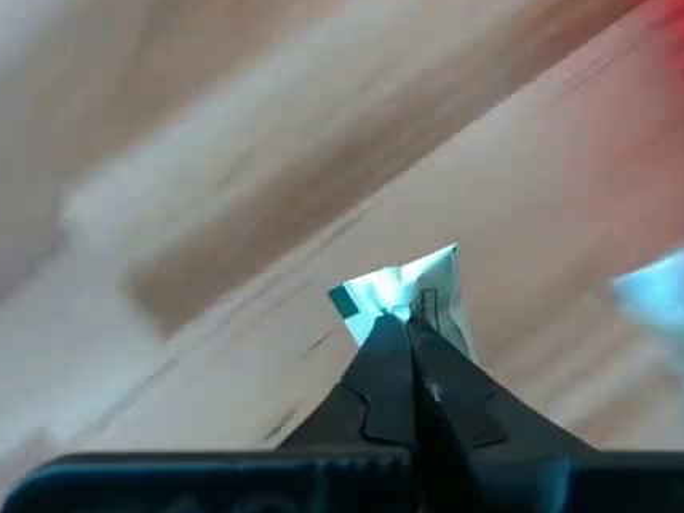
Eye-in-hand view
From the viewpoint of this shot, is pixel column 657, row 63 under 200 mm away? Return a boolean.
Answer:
true
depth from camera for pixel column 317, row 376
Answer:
around 143 mm
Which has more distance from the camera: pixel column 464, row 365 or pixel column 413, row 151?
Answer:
pixel column 413, row 151
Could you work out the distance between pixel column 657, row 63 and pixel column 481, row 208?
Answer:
around 64 mm
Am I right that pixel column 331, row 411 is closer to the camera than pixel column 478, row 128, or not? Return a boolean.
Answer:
true
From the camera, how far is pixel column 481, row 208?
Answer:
around 141 mm
